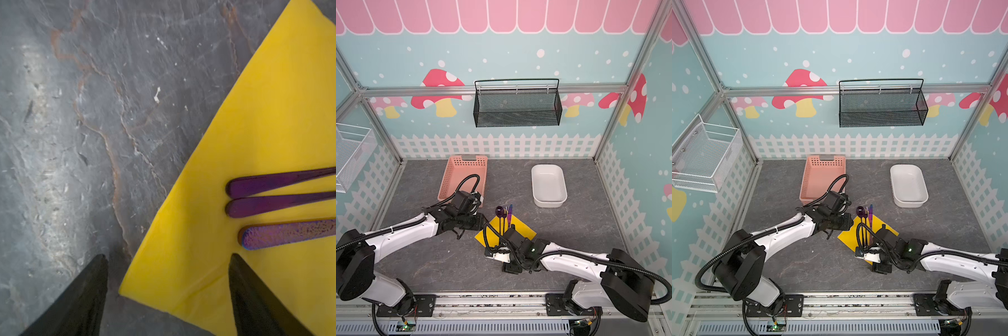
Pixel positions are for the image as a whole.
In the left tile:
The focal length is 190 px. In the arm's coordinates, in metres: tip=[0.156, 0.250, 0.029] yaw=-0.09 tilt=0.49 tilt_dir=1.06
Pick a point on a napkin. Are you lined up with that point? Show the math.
Napkin: at (296, 116)
Where the gripper would land: (158, 250)
Offset right in the picture ≈ 0.093 m
Offset up in the picture ≈ 0.078 m
Picture right, in the arm's axes = (cos(yaw), sin(yaw)) = (cos(-0.09), sin(-0.09)) = (0.996, -0.090)
Picture up, in the arm's axes = (-sin(yaw), cos(yaw)) = (0.090, 0.996)
Move = offset right · picture right + offset up · picture up = 0.093 · (0.996, -0.090) + 0.078 · (0.090, 0.996) = (0.100, 0.069) m
Goal = tip + move = (0.156, 0.250) + (0.100, 0.069) = (0.256, 0.319) m
Length of the move = √(0.100² + 0.069²) = 0.121 m
Lined up (within 0.02 m)? 0.121 ≥ 0.02, so no
